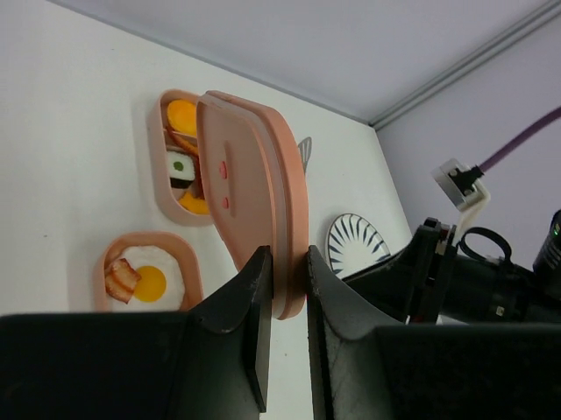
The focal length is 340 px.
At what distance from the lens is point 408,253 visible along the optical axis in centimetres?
28.5

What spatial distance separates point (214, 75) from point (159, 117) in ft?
0.69

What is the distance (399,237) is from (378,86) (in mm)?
368

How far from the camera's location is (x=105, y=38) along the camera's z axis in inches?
18.70

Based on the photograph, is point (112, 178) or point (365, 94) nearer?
point (112, 178)

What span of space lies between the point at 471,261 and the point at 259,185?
0.710 ft

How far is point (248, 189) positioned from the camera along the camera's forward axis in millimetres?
173

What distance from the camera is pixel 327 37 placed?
0.64 metres

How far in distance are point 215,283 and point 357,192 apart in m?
0.43

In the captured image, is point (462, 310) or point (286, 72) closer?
point (462, 310)

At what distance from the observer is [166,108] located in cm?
46.5

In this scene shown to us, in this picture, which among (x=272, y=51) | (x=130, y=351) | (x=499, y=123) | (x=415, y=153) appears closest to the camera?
(x=130, y=351)

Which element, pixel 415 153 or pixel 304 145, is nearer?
pixel 304 145

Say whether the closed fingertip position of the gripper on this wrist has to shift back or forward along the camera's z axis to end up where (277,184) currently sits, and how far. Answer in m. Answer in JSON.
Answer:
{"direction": "back", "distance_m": 0.027}

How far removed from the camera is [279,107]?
69.2cm

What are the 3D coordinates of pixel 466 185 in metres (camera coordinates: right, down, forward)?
(0.145, -0.020, 0.271)

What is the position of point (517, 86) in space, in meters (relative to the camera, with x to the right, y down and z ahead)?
(0.507, -0.271, 0.737)

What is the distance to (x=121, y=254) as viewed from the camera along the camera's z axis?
368 mm

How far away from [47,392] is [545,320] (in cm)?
31.1

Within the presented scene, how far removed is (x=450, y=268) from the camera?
26.8 cm

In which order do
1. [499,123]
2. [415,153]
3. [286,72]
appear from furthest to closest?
[415,153] → [499,123] → [286,72]

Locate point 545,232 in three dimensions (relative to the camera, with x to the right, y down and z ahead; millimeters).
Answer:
(534, 45, 694)

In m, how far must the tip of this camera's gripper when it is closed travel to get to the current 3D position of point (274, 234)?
0.03

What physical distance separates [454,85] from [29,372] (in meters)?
0.97

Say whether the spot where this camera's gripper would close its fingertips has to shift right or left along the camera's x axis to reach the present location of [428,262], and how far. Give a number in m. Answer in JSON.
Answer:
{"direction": "right", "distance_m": 0.115}

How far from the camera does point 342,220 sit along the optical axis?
662 mm

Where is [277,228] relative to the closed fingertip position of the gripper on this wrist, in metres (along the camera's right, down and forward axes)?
(-0.004, -0.012, -0.024)
